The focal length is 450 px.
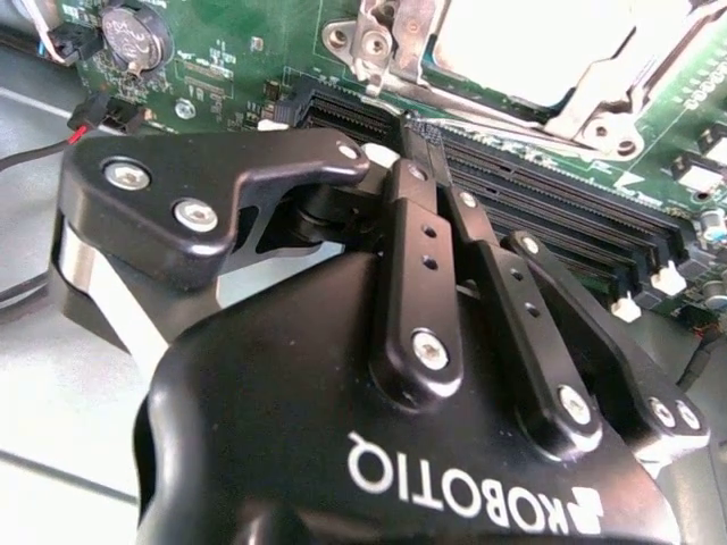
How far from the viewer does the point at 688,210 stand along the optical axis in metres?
0.146

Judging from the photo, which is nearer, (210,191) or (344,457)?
(344,457)

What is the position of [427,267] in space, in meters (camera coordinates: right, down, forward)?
(0.014, 0.000, 0.096)

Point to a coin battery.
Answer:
(134, 33)

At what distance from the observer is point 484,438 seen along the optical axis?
0.073 meters

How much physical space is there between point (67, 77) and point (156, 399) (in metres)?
0.165

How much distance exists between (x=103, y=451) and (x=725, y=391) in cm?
22.2

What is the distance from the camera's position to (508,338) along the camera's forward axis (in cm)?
8.9

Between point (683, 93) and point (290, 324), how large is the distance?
12.1cm

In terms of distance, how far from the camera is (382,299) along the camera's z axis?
8.4 centimetres

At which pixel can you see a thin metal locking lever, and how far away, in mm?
(534, 127), 131 mm

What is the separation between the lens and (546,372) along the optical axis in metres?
0.080

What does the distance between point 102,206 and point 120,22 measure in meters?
0.089

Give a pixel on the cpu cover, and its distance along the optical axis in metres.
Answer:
(592, 100), 0.121 metres

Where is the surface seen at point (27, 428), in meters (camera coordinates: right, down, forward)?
(-0.088, 0.043, 0.117)

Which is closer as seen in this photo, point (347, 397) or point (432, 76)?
point (347, 397)

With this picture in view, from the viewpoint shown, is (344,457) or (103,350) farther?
(103,350)

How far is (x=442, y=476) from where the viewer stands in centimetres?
6.5

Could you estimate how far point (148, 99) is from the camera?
6.09 inches

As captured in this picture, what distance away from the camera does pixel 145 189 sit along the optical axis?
0.259ft
